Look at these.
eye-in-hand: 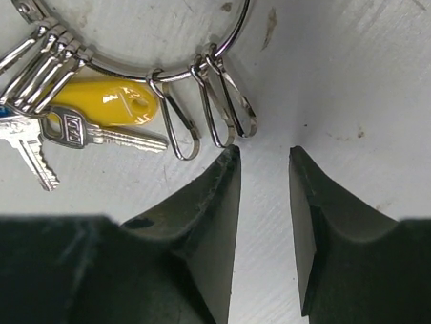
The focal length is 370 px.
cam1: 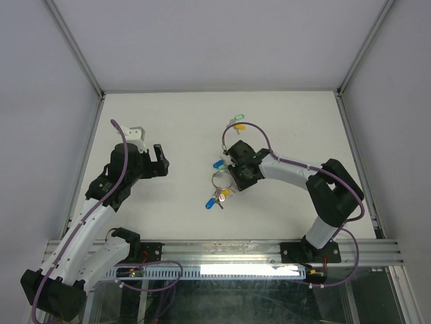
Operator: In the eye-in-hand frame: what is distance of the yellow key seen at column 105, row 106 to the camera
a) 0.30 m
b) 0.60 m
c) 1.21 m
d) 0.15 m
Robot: d
